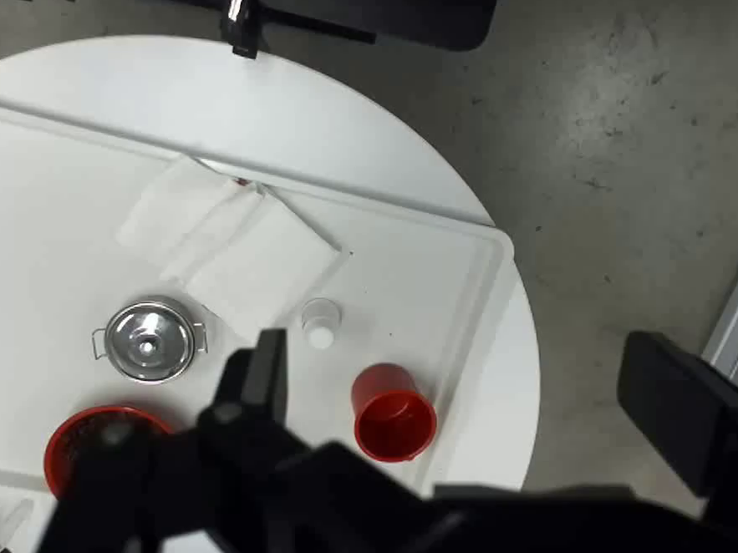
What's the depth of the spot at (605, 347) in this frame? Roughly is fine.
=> Around 1.7 metres.
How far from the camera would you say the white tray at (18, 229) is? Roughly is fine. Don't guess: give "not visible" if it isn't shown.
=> Around 0.6 metres.
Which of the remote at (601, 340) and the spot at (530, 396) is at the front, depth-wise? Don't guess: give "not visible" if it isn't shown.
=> not visible
